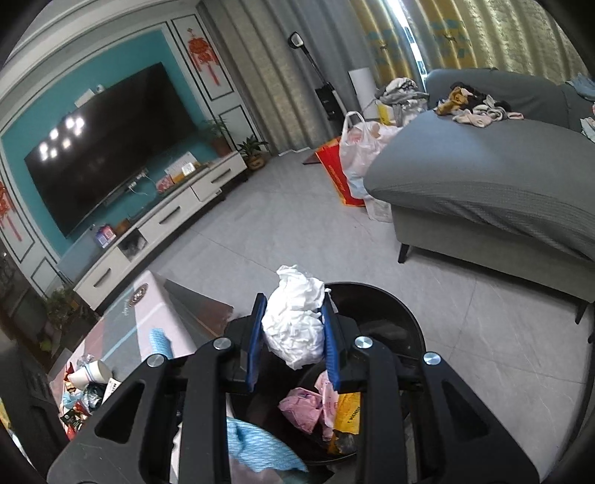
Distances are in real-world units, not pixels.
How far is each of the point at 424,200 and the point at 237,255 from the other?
1021mm

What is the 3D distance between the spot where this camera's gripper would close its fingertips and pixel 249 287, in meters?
0.911

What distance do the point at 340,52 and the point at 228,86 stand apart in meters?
1.397

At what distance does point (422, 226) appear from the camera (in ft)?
1.933

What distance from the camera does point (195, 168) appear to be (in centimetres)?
200.6

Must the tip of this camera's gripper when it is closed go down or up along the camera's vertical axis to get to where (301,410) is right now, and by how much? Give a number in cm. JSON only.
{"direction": "down", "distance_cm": 20.1}

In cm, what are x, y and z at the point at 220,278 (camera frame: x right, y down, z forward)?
(-38.7, 19.0, 114.7)

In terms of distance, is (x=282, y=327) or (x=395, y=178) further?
(x=395, y=178)

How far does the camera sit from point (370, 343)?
0.074 meters

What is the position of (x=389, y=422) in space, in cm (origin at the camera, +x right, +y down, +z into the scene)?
(2.4, 4.6, 4.1)

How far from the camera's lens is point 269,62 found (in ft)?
5.777

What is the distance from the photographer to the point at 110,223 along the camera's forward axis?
160.1 centimetres

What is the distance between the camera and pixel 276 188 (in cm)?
178.8

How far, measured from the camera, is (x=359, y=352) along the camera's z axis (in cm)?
7.1

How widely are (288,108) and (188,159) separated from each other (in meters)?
1.149

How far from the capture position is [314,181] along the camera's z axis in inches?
63.53

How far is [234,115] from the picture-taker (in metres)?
2.252

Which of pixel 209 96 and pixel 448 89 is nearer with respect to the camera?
pixel 448 89

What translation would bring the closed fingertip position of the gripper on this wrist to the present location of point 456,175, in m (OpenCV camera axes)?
(0.351, -0.180, 0.262)

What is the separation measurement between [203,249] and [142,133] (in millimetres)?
1333

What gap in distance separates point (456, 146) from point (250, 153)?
2246 mm

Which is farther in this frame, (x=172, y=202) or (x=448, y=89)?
(x=172, y=202)

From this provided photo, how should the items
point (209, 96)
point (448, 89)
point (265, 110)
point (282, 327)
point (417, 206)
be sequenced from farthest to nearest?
point (265, 110), point (209, 96), point (448, 89), point (417, 206), point (282, 327)

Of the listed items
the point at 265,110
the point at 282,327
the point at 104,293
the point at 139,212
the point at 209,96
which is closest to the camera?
the point at 282,327

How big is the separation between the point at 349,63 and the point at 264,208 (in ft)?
4.361

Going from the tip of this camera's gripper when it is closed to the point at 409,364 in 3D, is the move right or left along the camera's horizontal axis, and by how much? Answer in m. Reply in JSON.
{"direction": "right", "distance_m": 0.040}

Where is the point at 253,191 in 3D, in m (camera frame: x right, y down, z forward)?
(-0.360, -0.446, 1.968)
